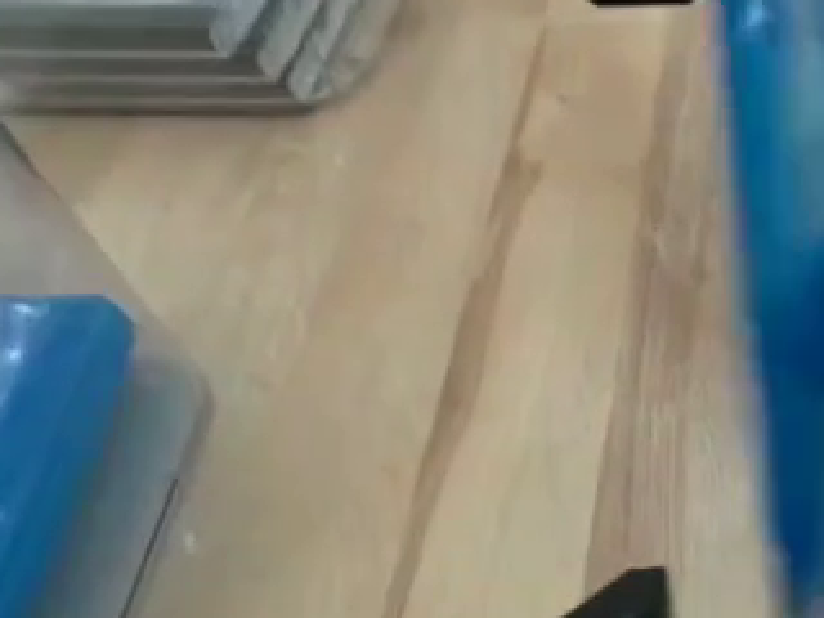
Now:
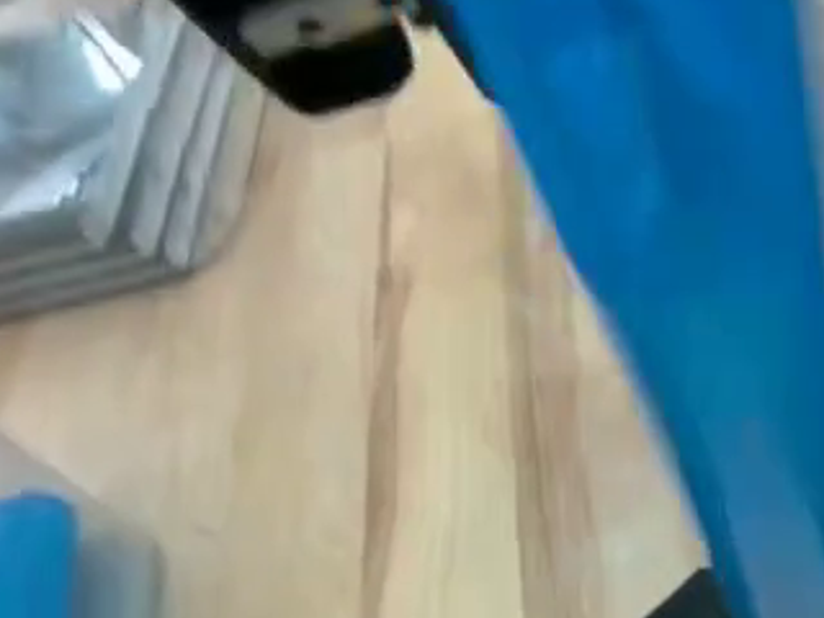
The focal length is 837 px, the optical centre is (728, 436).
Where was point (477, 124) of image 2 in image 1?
[644, 29]
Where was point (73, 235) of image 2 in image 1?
[200, 39]
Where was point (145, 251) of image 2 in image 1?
[269, 75]
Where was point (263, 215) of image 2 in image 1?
[399, 69]
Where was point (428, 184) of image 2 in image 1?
[579, 78]
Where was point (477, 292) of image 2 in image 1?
[607, 204]
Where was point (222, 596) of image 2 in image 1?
[265, 457]
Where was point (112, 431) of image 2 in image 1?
[190, 254]
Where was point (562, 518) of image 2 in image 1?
[649, 470]
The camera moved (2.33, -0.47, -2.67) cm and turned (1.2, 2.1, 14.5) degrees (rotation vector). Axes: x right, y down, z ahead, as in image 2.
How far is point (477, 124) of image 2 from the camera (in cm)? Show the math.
In image 1: (644, 29)
Lens distortion: small
With the camera's turn undone = (644, 29) rotated by (-1.2, -2.1, -14.5) degrees = (517, 85)
Disparity in x = 517 - 477 = 40 px
Pixels from centre = 517 - 728 = -211 px
Depth = (focal length · move right - pixels from centre · move ahead) / disparity = (837 · 2.33 - (-211) · (-2.67)) / 40 = (1950.21 - 563.37) / 40 = 1386.84 / 40 = 34.7 cm
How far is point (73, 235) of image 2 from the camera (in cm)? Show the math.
In image 1: (200, 39)
Lens distortion: too large to triangulate
Depth by eye ≈ 29.6 cm
